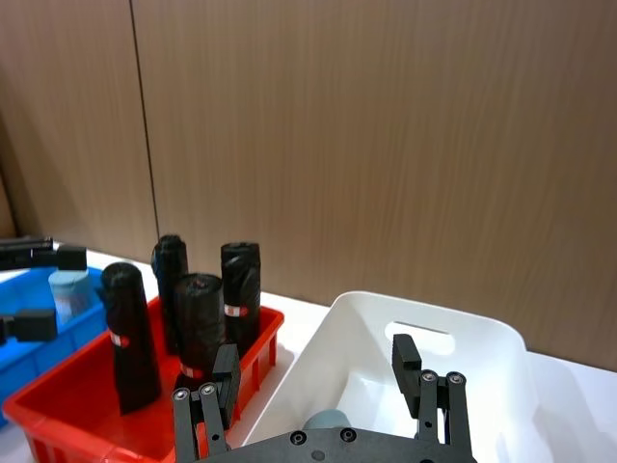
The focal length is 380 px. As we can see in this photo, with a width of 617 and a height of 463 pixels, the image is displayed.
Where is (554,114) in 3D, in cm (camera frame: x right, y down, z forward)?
(28.6, -13.6, 43.3)

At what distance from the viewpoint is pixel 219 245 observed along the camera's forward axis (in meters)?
0.675

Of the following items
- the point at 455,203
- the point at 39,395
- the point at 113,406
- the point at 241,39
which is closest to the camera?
the point at 39,395

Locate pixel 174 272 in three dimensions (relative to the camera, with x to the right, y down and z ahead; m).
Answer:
(-0.161, 0.049, 0.460)

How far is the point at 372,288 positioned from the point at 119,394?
0.369 metres

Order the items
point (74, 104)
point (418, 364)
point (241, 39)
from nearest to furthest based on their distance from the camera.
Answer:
point (418, 364), point (241, 39), point (74, 104)

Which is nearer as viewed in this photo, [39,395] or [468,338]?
[39,395]

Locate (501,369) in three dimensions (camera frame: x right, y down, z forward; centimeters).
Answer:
(20.4, 14.4, 39.3)

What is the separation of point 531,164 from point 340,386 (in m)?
0.354

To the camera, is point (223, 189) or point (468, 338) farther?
point (223, 189)

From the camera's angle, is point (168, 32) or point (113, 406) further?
point (168, 32)

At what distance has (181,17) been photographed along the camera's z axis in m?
0.563

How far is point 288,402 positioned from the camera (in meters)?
0.318

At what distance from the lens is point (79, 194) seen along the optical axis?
75.5 centimetres

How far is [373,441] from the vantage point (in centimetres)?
10.7

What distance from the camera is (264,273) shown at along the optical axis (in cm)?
66.0

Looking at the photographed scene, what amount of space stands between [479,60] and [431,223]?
8.27 inches

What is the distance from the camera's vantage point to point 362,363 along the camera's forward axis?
469 mm

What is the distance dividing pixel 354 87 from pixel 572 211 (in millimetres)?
314

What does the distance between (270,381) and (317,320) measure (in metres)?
0.148

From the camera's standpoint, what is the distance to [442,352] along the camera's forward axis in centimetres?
43.1

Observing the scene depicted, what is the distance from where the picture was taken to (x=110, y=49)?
622 millimetres

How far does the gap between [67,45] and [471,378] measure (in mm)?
803
